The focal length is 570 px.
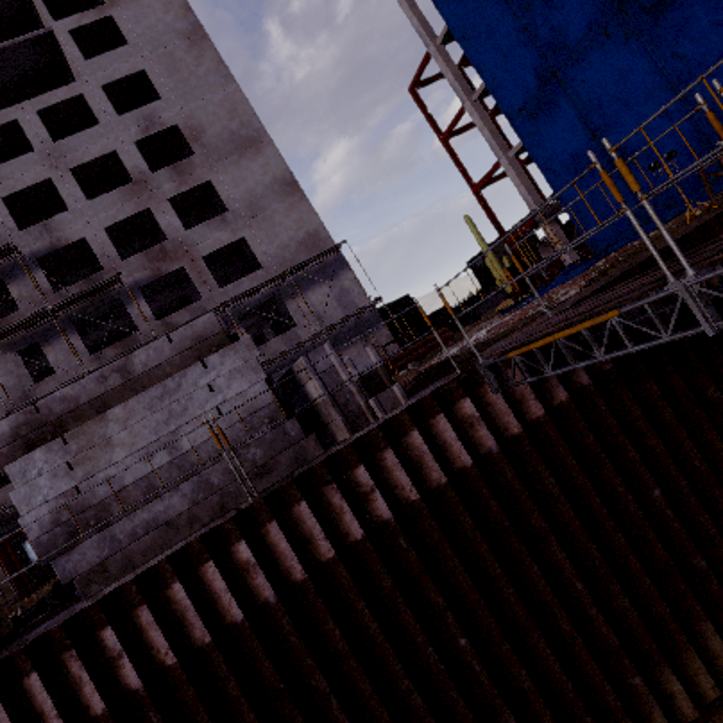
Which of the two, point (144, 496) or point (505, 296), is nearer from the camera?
point (144, 496)

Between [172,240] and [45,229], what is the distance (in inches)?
271

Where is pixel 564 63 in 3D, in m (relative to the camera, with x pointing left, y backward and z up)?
(-8.69, -25.94, 12.92)

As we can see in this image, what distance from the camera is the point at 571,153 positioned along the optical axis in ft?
91.9

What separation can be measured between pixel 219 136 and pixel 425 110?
13857mm

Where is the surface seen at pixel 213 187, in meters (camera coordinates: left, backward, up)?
(9.42, -35.61, 10.97)

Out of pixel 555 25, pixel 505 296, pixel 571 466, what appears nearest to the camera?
pixel 571 466

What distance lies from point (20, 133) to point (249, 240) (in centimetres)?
1546

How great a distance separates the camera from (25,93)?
3609cm

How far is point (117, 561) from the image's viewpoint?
7.93m

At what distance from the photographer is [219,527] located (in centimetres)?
782

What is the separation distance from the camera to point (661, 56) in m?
22.5

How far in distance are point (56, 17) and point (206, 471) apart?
138 feet

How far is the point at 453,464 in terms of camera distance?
8921 mm

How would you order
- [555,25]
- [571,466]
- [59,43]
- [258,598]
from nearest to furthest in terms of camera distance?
[258,598] < [571,466] < [555,25] < [59,43]

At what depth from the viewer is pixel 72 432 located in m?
8.12

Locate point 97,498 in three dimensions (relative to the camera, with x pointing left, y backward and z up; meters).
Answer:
(3.86, -8.01, -2.00)

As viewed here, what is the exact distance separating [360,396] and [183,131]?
30480 millimetres

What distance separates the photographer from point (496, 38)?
28270 millimetres

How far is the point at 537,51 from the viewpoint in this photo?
26.7 m

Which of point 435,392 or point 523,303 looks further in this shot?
point 523,303

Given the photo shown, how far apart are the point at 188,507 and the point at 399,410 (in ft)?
11.6

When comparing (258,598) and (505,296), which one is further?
(505,296)
